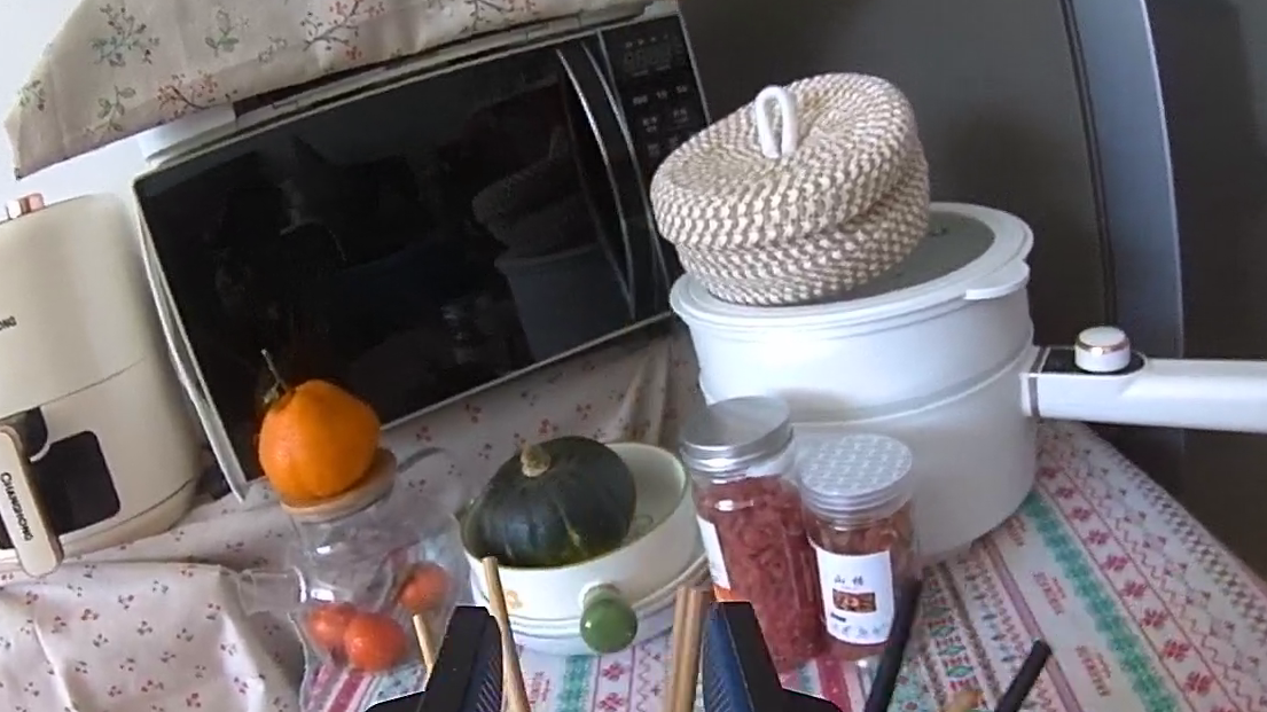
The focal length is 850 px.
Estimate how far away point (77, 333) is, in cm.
58.9
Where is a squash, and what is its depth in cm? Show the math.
Position in the image: (557, 505)
Endpoints: (476, 502), (635, 502)
Size in pixels = 635 - 476 = 159 px
Physical size: about 10.1 cm
Distance from the camera = focal length * physical size / size in pixels = 850 * 10.1 / 159 = 54.0 cm
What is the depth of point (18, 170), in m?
0.430
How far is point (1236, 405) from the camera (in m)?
0.384
